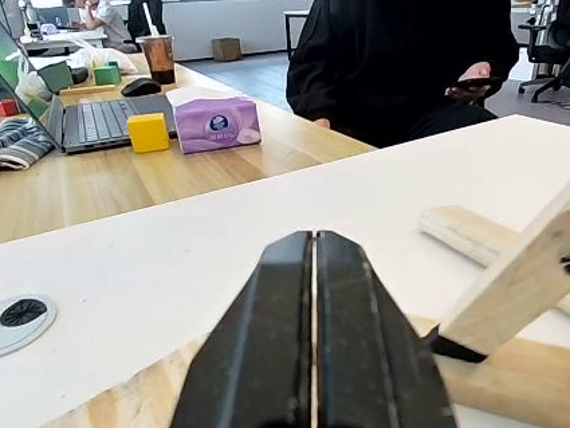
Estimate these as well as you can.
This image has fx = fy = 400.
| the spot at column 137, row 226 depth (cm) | 38.3 |
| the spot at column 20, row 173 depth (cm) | 57.1 |
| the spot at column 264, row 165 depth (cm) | 54.4 |
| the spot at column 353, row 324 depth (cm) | 6.5 |
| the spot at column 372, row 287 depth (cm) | 7.2 |
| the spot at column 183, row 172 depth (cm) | 54.3 |
